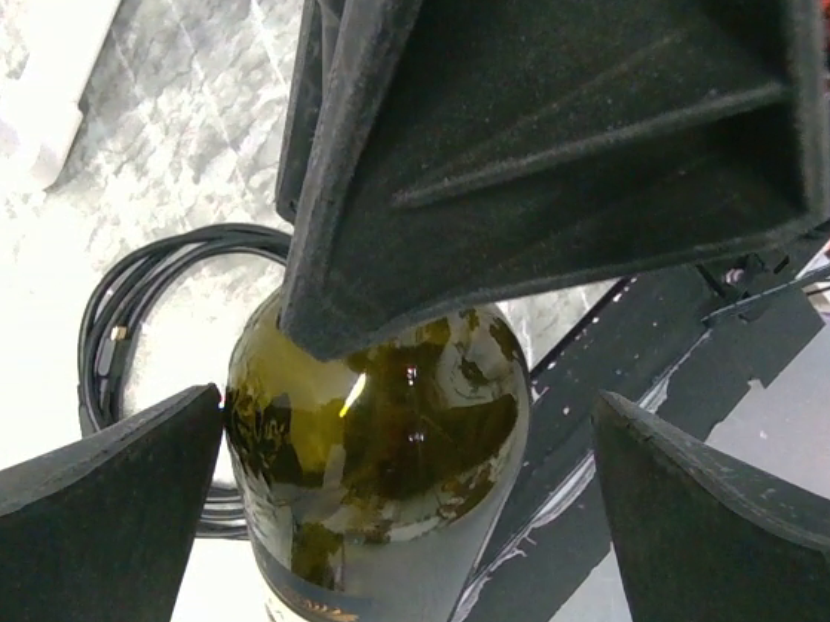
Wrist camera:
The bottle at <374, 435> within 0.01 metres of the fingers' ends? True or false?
False.

